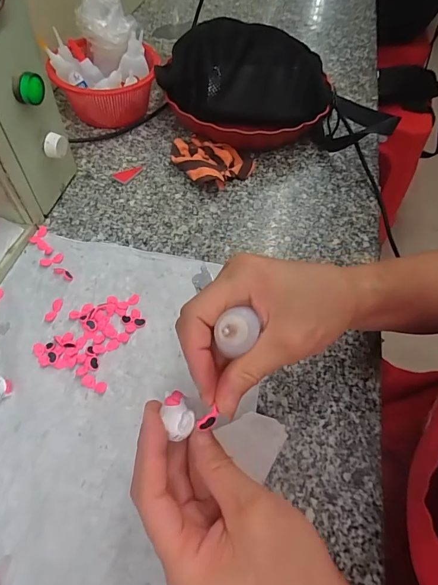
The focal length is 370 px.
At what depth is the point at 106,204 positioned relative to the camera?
1.475 feet

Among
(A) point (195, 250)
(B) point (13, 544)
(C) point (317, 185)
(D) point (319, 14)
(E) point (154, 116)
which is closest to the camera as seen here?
(B) point (13, 544)

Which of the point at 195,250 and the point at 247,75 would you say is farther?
the point at 247,75

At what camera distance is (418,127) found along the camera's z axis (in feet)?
3.268

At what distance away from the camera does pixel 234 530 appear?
0.190 meters

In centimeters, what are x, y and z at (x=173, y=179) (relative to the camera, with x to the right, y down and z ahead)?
(-6.0, -15.0, 48.1)

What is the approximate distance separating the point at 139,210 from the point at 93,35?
0.832 ft

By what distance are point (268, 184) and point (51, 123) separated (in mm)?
270

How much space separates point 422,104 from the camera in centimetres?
105.8

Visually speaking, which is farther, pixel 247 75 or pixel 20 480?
pixel 247 75

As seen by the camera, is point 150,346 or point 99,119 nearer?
point 150,346

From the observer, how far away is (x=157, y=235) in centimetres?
43.1

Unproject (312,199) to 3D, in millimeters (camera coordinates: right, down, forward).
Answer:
(120, -121, 480)

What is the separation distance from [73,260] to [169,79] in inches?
10.97

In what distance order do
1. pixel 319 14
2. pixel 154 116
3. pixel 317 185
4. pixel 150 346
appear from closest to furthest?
pixel 150 346 < pixel 317 185 < pixel 154 116 < pixel 319 14

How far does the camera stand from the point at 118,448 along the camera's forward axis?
0.317m

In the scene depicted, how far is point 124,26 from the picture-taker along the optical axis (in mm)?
482

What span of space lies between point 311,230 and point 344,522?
0.291m

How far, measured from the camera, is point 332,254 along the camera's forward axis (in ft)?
1.435

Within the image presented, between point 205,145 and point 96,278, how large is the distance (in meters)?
0.237

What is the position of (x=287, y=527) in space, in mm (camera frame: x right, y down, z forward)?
(33, 111, 190)

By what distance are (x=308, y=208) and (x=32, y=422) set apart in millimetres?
377

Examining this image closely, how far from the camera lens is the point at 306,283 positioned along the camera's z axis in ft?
0.696
